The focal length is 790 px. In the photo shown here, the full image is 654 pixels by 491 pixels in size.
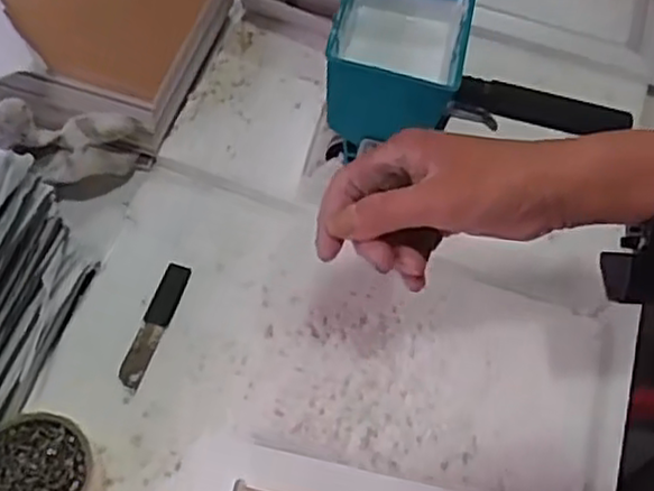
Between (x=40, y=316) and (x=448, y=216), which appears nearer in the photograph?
(x=448, y=216)

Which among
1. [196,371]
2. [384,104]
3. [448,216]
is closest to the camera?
[448,216]

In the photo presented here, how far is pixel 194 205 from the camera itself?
686 millimetres

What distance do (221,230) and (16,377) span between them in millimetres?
205

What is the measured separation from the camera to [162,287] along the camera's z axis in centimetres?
63.4

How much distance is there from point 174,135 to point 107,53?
217 millimetres

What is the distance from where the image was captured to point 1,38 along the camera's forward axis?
64.4cm

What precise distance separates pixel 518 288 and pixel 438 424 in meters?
0.135

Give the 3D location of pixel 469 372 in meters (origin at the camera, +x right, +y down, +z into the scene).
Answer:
(0.108, 0.096, 0.615)

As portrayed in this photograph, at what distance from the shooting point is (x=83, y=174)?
66.6 centimetres

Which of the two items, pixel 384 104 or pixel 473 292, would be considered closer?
pixel 384 104

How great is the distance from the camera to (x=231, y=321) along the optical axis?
624 millimetres

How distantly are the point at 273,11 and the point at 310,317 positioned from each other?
320 mm

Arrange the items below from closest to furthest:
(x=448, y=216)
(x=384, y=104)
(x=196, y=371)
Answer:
(x=448, y=216), (x=384, y=104), (x=196, y=371)

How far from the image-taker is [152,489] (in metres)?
0.561

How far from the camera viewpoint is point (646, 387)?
24.36 inches

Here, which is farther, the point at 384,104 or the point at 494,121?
the point at 494,121

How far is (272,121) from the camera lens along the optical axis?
726 millimetres

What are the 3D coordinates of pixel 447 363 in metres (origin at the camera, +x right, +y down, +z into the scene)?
(0.092, 0.089, 0.616)

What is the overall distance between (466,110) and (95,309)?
32.7cm

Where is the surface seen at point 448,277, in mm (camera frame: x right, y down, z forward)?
(97, 25, 638)

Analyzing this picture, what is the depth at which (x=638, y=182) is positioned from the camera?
0.430m

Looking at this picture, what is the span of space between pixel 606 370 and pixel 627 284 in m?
0.181
